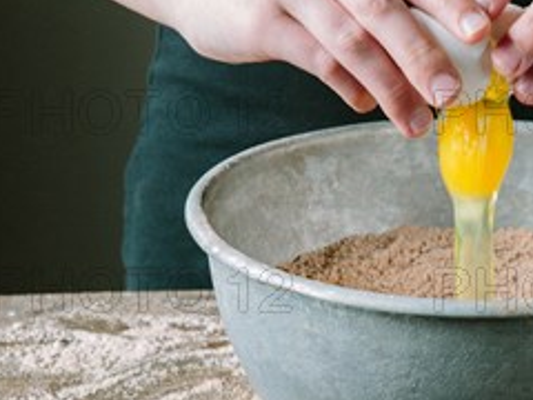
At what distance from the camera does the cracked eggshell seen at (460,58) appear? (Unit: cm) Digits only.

103.3

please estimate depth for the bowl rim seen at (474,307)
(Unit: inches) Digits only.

36.8

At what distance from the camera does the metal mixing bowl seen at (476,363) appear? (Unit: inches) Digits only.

37.3

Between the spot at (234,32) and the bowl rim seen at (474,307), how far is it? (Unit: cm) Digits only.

23.5

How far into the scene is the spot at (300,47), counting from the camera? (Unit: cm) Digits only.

108.1

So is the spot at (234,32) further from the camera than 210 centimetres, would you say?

no

